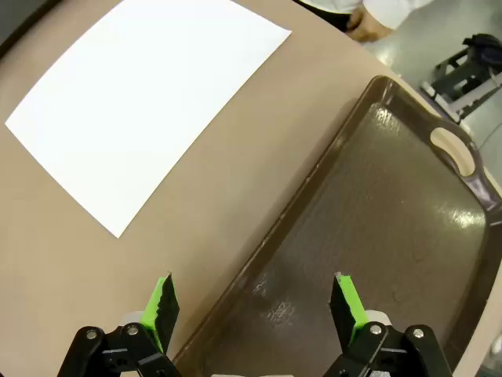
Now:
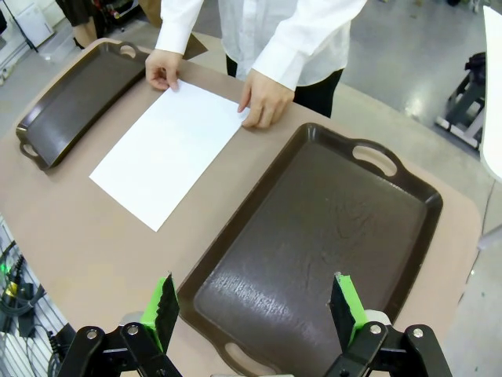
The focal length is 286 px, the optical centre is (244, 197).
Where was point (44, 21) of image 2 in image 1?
out of view
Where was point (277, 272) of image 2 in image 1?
[316, 323]
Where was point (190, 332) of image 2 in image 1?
out of view
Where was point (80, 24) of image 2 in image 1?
out of view
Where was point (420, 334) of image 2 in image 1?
on the gripper
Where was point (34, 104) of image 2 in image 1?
out of view
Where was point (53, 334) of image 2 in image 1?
out of view
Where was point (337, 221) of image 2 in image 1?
[410, 238]
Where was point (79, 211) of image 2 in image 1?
out of view
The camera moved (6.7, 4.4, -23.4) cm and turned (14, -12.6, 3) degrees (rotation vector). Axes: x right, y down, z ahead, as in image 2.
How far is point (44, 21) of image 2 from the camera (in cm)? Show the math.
In image 1: out of view, so can't triangulate
Depth ≈ 211.1 cm
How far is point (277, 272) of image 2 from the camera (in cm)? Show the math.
In image 1: (316, 323)
Lens distortion: too large to triangulate
Depth ≈ 41.1 cm
